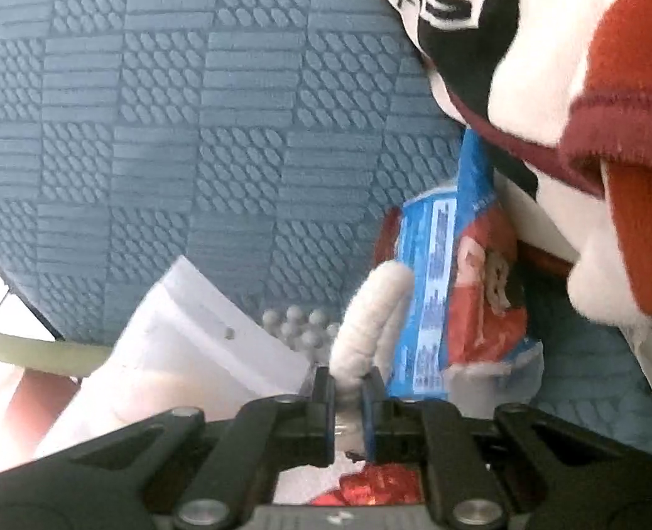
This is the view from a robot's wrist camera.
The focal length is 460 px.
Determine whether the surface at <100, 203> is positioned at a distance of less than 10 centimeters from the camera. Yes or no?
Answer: no
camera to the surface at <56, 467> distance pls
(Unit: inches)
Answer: 2.3 inches
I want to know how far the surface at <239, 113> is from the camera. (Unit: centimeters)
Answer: 27.3 centimeters
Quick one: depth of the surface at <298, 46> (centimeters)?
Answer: 25.0 centimeters
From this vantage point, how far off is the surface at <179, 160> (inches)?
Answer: 11.3 inches
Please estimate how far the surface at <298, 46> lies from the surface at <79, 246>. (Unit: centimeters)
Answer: 21.1 centimeters
